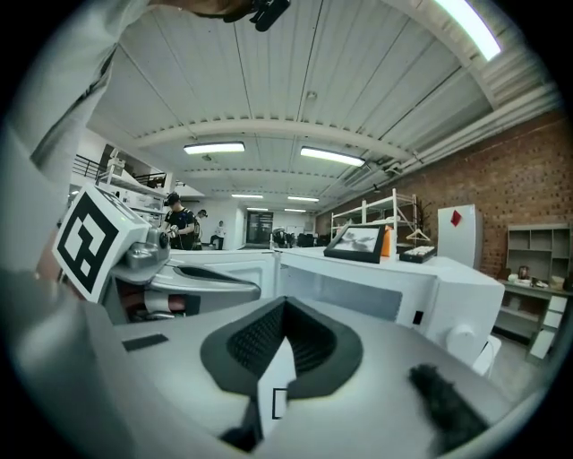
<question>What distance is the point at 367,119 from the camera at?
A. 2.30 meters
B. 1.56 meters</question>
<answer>B. 1.56 meters</answer>
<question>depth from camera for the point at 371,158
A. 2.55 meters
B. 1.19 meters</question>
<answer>A. 2.55 meters</answer>
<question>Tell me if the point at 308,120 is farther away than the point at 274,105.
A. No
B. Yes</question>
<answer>B. Yes</answer>
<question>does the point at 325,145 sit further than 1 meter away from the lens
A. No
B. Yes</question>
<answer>B. Yes</answer>
